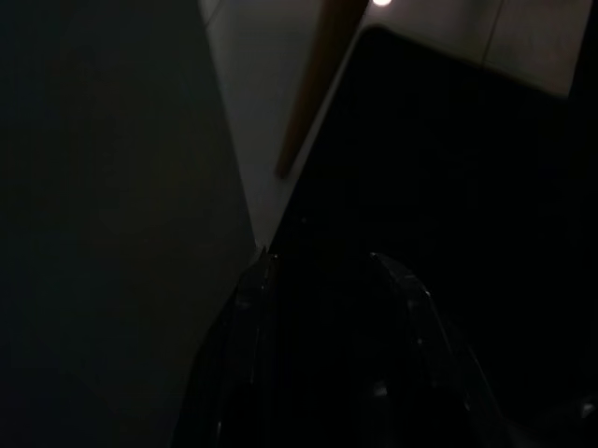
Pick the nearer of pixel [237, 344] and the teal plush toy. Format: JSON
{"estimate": null}
Distance between pixel [443, 322] and pixel [476, 41] please
Answer in inches. Round it. Format: JSON
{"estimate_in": 37}
Which is closer: pixel [545, 34], pixel [461, 345]? Format: JSON
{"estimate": "pixel [461, 345]"}
Where in the image can you see a wooden table leg? Format: JSON
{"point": [312, 93]}
